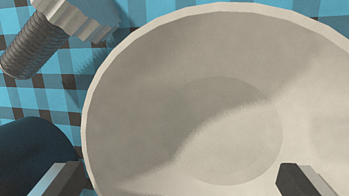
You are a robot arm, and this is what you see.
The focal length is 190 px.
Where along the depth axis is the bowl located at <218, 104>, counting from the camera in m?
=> 0.115
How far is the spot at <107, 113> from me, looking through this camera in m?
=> 0.105
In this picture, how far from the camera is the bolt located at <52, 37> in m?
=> 0.106
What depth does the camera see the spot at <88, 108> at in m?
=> 0.095
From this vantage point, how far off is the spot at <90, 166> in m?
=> 0.105
